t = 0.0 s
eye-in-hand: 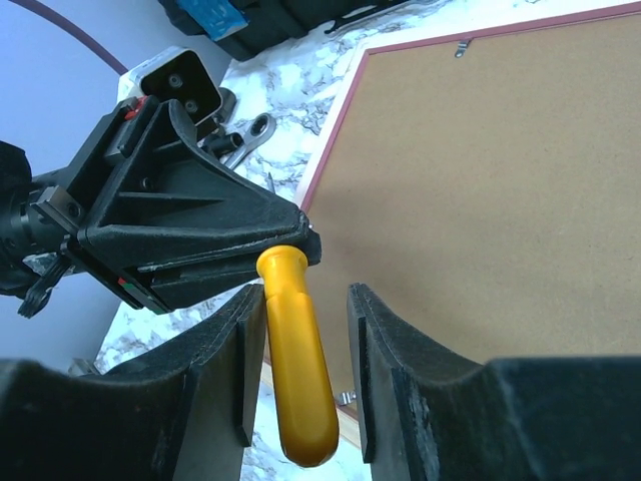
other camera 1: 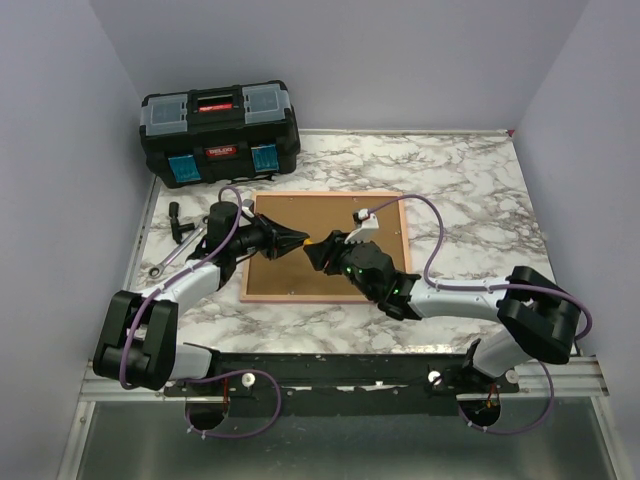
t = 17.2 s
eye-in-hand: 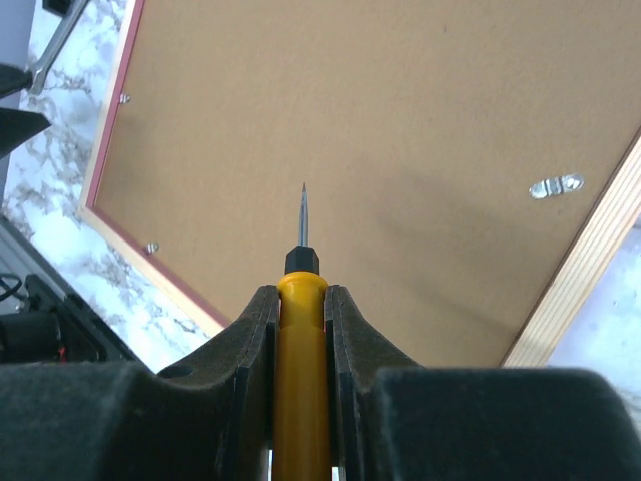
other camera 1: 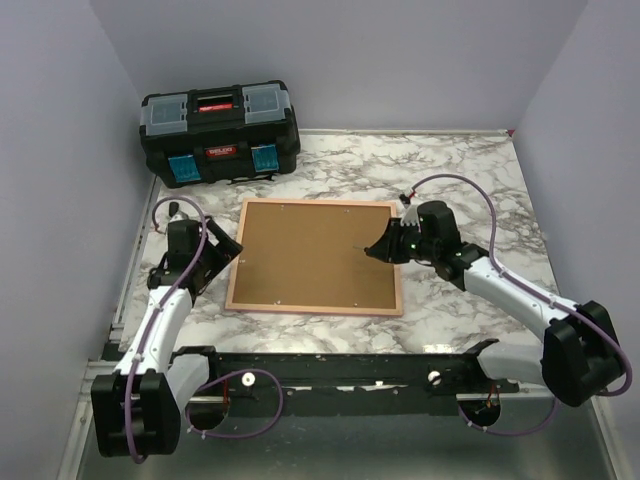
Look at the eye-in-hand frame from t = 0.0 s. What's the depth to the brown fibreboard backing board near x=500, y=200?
It's roughly 25.7 centimeters from the lens.
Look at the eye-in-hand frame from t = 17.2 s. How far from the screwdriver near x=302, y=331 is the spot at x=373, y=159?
Close to 15.3 centimeters.
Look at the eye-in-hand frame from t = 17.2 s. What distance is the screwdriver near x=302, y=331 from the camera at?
Close to 11.5 centimeters.
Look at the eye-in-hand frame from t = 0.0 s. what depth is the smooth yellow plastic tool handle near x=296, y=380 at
I'd estimate 11.1 centimeters.
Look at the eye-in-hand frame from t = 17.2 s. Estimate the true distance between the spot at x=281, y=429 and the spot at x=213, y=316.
It comes to 23.8 centimeters.
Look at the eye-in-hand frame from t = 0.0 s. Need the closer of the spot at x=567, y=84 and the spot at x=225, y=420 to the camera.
The spot at x=225, y=420, by the look of it.
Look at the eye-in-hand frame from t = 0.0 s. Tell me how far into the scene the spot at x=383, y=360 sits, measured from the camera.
Depth: 7.8 centimeters.
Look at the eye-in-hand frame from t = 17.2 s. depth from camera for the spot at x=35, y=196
The spot at x=35, y=196 sits about 52.0 centimeters away.
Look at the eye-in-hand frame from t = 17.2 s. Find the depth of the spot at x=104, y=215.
Close to 41.0 centimeters.
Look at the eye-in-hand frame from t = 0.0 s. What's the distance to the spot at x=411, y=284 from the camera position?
Around 27.6 centimeters.
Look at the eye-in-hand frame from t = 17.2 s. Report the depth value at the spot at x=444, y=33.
21.8 centimeters.
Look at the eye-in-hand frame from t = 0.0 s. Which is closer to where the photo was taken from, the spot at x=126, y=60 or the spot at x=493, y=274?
The spot at x=493, y=274 is closer.
